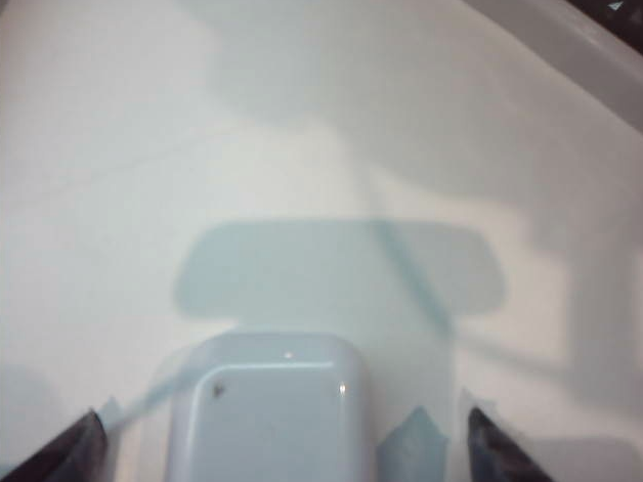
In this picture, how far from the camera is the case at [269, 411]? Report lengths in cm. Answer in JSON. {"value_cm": 9.6}
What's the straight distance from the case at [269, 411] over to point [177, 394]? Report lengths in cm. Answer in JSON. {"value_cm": 2.7}
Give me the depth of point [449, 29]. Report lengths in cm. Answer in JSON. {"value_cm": 14.9}
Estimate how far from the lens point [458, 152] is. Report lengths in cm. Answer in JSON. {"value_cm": 13.6}
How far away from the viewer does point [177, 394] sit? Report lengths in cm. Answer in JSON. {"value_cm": 11.0}
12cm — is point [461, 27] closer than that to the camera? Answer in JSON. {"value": false}
